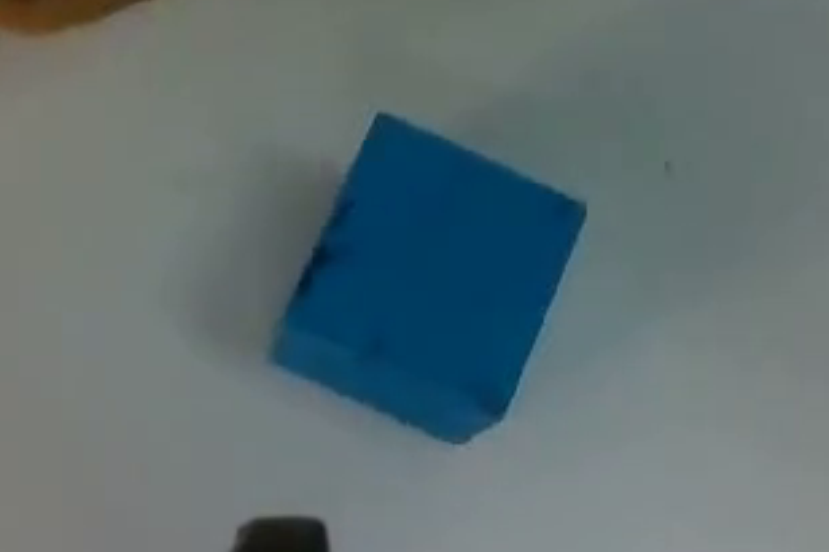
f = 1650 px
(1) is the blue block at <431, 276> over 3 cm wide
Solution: Yep
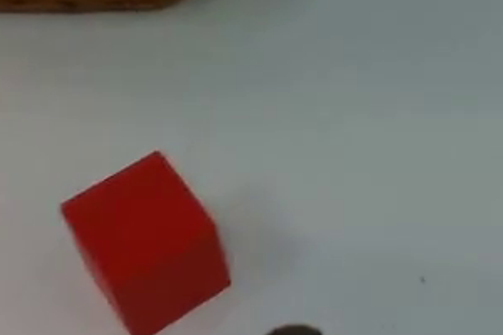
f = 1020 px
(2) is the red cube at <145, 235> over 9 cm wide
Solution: Nope
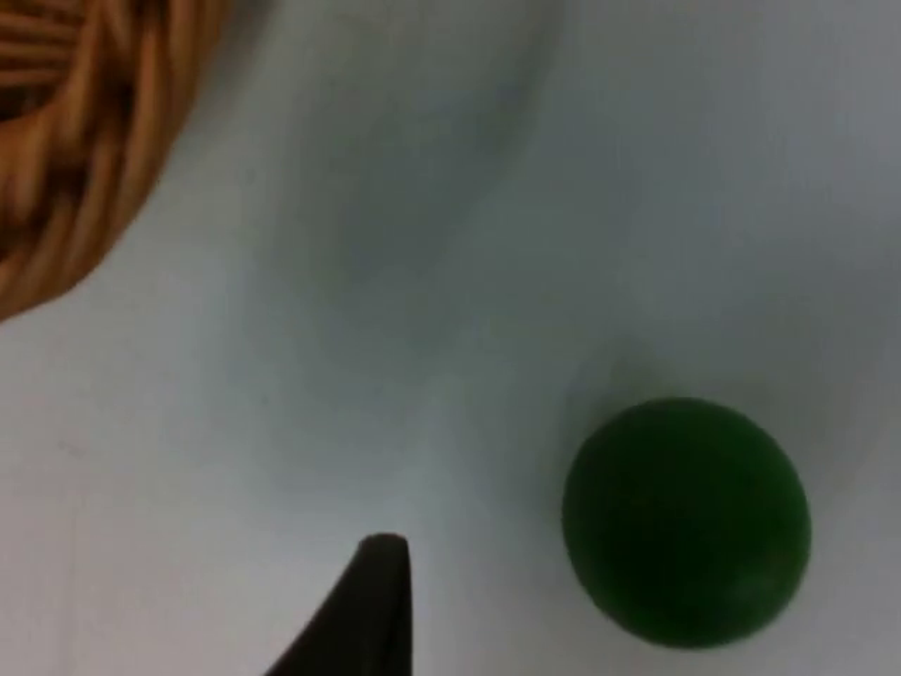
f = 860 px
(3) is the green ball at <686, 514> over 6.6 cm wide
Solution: Nope
